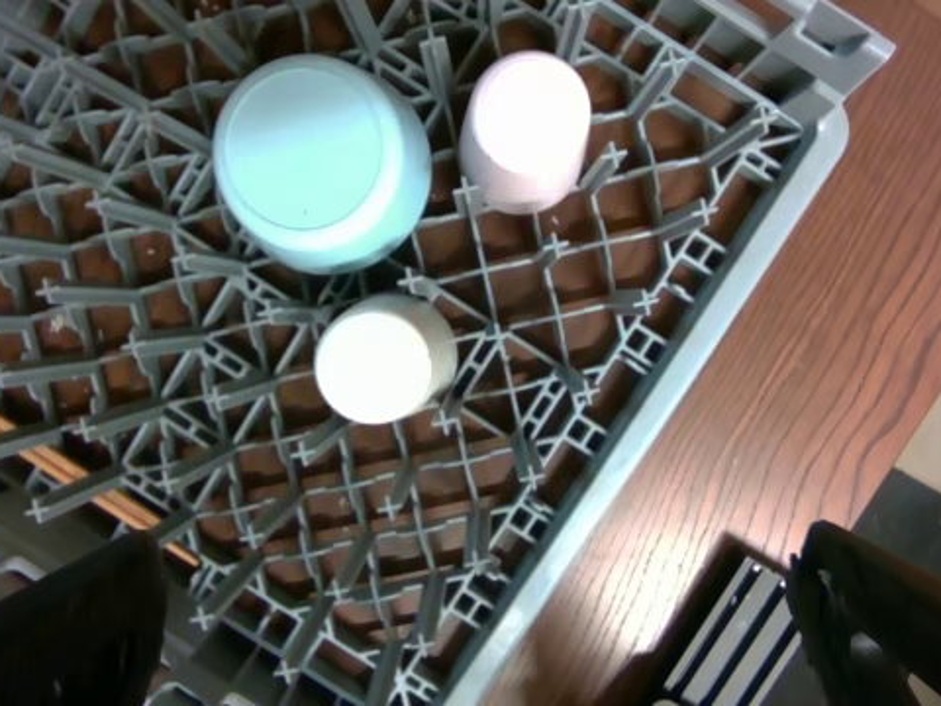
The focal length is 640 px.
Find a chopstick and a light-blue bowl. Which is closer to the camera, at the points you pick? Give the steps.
Chopstick: pixel (57, 467), depth ≈ 41.3 cm
Light-blue bowl: pixel (320, 136), depth ≈ 31.8 cm
Comparison: 31.8 < 41.3
Answer: light-blue bowl
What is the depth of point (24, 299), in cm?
42.4
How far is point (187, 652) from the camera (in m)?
0.384
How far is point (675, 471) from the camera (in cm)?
42.0
